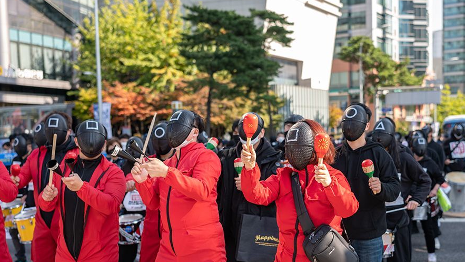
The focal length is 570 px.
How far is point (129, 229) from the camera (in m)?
6.816
